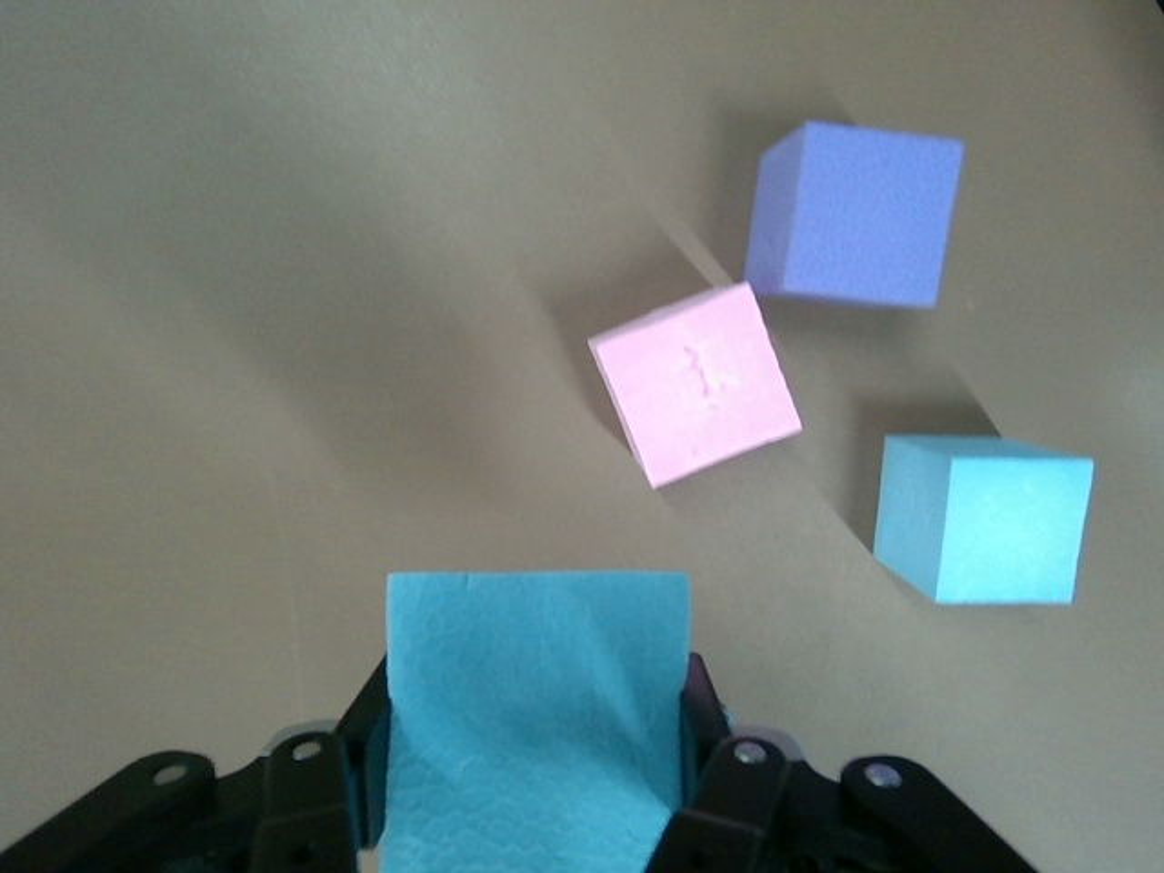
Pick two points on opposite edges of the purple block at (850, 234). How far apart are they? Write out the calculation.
Physical size ≈ 6.2 cm
Endpoints: (842, 302), (864, 129)
Size in pixels = √((864 - 842)² + (302 - 129)²) = 174 px
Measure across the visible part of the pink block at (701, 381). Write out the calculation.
Physical size ≈ 6.3 cm
Endpoints: (617, 414), (773, 353)
Size in pixels = √((773 - 617)² + (414 - 353)²) = 168 px
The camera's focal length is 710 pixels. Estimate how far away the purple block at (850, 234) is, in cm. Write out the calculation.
Depth = focal length · physical size / size in pixels = 710 · 6.2 / 174 = 25.3 cm
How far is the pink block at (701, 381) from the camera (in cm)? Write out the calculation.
Depth = focal length · physical size / size in pixels = 710 · 6.3 / 168 = 26.6 cm
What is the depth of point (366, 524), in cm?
33.3
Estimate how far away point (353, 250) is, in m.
0.311
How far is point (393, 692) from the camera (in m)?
0.137
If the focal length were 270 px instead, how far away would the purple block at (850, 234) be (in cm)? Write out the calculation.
Depth = focal length · physical size / size in pixels = 270 · 6.2 / 174 = 9.6 cm
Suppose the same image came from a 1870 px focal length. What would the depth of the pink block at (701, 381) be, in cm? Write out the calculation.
Depth = focal length · physical size / size in pixels = 1870 · 6.3 / 168 = 70.1 cm
